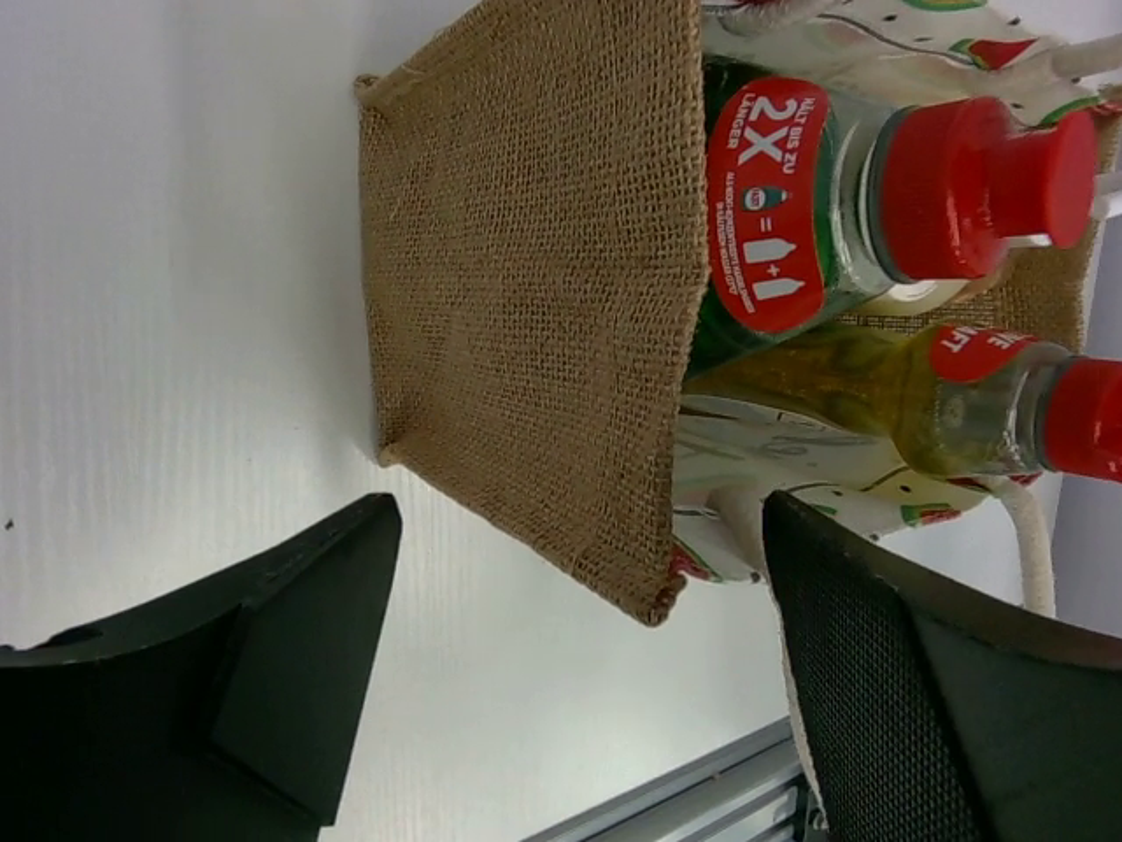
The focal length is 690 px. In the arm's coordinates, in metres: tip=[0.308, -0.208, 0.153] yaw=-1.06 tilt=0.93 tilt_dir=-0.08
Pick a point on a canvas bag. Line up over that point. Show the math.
Canvas bag: pixel (535, 258)
Spot straight below the gripper: (574, 510)
Gap right in the picture: about 0.010 m, after correcting for the viewing angle (in raw pixels, the point is left of the landing spot)
Gap up in the picture: about 0.056 m
Picture right, in the arm's axes = (cos(yaw), sin(yaw)) = (cos(-1.06), sin(-1.06)) = (0.489, -0.872)
Picture up, in the arm's axes = (-sin(yaw), cos(yaw)) = (0.872, 0.489)
Move = gap right * picture right + gap up * picture up = 0.010 * (0.489, -0.872) + 0.056 * (0.872, 0.489) = (0.054, 0.019) m
Goal = tip + move = (0.308, -0.208) + (0.054, 0.019) = (0.362, -0.189) m
Distance to move = sqrt(0.054^2 + 0.019^2) = 0.057 m
Lined up before moving (within 0.02 m)? 0.057 >= 0.02, so no
